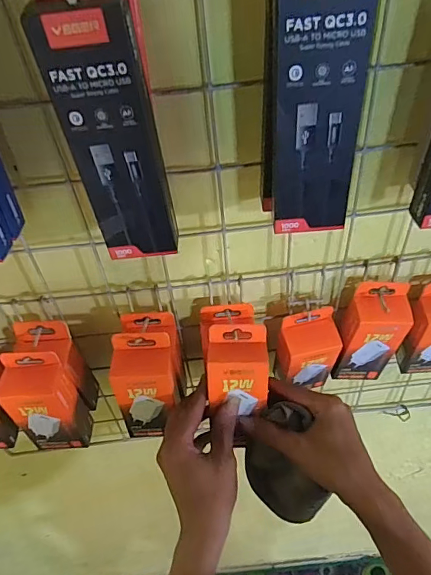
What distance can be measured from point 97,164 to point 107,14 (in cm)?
7.8

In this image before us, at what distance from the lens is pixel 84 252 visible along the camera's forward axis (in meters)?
0.426

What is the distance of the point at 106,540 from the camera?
3.330 feet

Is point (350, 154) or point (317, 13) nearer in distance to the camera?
point (317, 13)

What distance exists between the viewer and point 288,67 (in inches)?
10.42

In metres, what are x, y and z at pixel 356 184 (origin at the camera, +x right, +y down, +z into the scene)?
(0.118, -0.081, 0.383)

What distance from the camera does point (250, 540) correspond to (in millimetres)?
1213

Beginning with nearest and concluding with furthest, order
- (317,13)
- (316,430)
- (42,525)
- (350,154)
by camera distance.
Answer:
(317,13)
(350,154)
(316,430)
(42,525)

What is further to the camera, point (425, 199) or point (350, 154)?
point (425, 199)

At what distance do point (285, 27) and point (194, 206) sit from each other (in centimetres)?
17.1

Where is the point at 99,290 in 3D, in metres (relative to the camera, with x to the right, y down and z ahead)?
(-0.118, 0.008, 0.459)

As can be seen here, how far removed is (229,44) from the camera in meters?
0.323

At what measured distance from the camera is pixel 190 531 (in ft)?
1.136

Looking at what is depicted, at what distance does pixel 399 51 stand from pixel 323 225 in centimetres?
12.6

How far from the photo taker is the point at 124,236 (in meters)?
0.329

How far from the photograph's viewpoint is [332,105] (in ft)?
0.906

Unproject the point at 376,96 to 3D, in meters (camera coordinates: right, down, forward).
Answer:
(0.116, -0.133, 0.340)

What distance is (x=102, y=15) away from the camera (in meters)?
0.242

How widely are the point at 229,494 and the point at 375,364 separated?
9.07 inches

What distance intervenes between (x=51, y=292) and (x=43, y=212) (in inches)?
3.26

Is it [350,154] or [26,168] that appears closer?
[350,154]

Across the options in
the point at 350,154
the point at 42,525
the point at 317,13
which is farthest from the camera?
the point at 42,525
